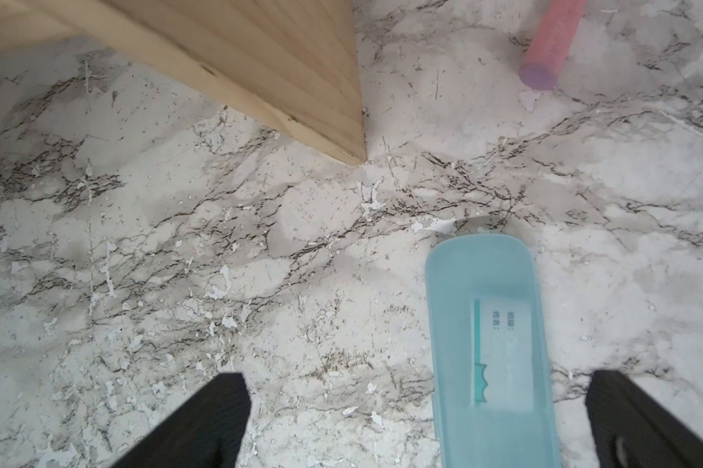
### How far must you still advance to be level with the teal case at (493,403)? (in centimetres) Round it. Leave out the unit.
9

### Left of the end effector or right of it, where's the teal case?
right

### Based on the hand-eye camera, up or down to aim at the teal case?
down

